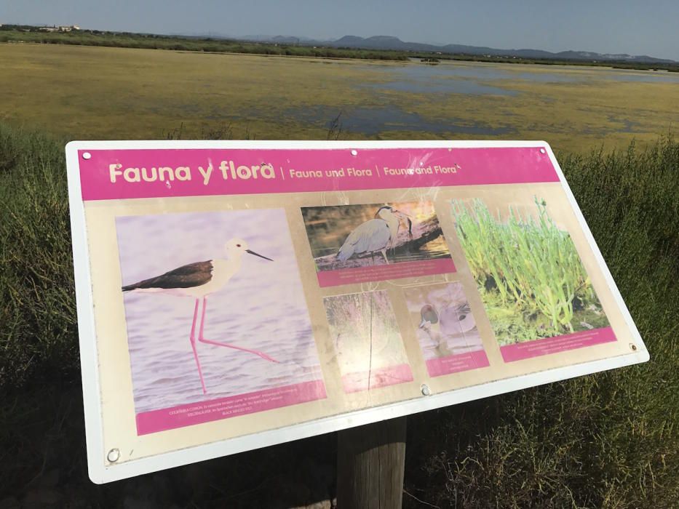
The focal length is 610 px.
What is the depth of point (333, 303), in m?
0.910
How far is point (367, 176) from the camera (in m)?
1.042
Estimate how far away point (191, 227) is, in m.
0.889
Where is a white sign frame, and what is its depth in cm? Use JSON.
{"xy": [298, 428], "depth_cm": 82.9}
